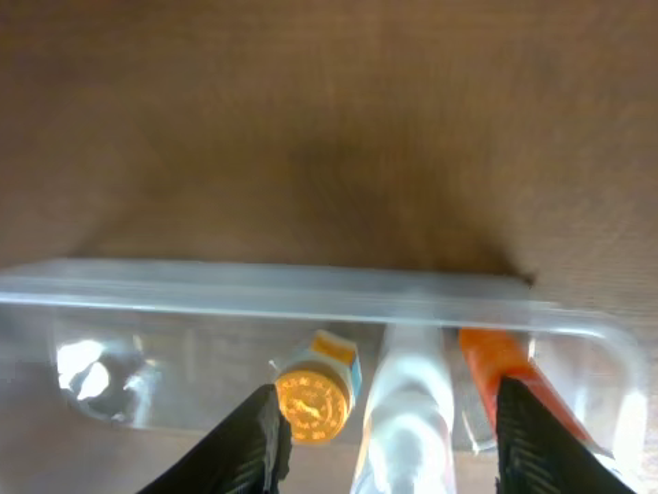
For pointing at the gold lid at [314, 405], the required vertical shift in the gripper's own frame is down.
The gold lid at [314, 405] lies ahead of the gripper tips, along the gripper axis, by 3.5 in.
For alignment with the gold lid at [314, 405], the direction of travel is left.
